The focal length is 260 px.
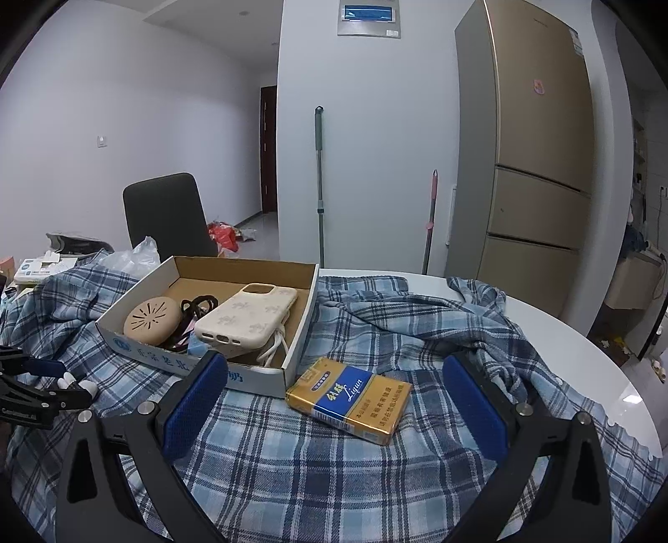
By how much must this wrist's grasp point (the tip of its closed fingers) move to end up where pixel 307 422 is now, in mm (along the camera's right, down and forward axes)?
(-21, 76, 48)

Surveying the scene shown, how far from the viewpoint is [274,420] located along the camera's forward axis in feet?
0.583

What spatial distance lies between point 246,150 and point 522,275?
3.654 metres

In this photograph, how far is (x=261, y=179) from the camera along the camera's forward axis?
387.5cm

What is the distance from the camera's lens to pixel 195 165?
2219 millimetres

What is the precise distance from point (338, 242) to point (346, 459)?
50.48 inches

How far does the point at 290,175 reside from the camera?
49.86 inches

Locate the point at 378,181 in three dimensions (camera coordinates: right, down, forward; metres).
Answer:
(0.233, -0.493, 1.220)

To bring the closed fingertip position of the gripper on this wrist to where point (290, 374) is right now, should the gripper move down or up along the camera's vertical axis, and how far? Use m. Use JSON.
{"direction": "down", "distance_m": 0.041}

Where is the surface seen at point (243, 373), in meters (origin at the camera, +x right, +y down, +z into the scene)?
(-0.070, 0.075, 0.185)

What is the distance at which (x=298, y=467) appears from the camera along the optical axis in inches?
5.53

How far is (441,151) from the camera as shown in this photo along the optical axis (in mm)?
1099

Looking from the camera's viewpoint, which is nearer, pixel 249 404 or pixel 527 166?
pixel 249 404

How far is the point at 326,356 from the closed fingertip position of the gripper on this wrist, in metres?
0.121

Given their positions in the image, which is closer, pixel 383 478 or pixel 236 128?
pixel 383 478

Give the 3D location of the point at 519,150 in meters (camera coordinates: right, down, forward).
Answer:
(0.640, -0.439, 0.624)

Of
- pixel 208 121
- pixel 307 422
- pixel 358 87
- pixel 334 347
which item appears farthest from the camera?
pixel 208 121

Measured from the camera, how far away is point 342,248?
4.589ft

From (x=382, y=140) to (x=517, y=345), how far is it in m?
1.210

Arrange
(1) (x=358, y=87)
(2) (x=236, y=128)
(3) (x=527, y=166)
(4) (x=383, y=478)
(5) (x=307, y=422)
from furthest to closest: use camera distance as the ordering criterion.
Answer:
1. (2) (x=236, y=128)
2. (1) (x=358, y=87)
3. (3) (x=527, y=166)
4. (5) (x=307, y=422)
5. (4) (x=383, y=478)

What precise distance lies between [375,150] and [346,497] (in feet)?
4.300

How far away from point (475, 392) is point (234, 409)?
18.4 centimetres

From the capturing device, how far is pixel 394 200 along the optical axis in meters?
1.248

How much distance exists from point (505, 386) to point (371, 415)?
10.8 centimetres

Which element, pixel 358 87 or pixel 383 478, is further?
pixel 358 87

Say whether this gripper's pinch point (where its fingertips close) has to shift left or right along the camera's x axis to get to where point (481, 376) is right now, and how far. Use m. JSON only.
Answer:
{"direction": "right", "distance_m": 0.054}

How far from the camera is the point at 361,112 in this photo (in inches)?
42.44
